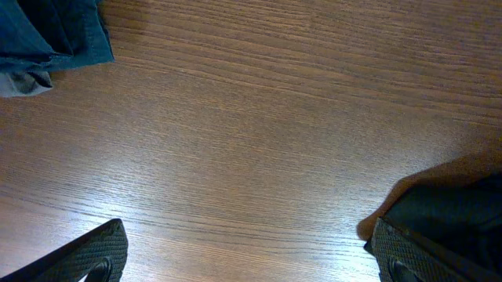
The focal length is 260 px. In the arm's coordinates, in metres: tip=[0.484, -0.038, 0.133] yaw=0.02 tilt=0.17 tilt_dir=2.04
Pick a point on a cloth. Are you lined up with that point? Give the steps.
Cloth: pixel (21, 83)
Where the gripper would land: (262, 132)
Gap right in the picture ≈ -0.198 m
Gap up in the picture ≈ 0.043 m
Picture right, in the arm's axes = (cos(yaw), sin(yaw)) = (cos(0.02), sin(0.02)) = (1.000, 0.020)
Picture up, in the arm's axes = (-sin(yaw), cos(yaw)) = (-0.020, 1.000)
Move = gap right × picture right + gap up × picture up = -0.198 × (1.000, 0.020) + 0.043 × (-0.020, 1.000) = (-0.199, 0.039) m
Target = tip + move = (0.484, -0.038) + (-0.199, 0.039) = (0.285, 0.001) m
Distance to move = √((-0.199)² + 0.039²) = 0.203 m
Lined up (within 0.02 m)? 0.203 ≥ 0.02, so no
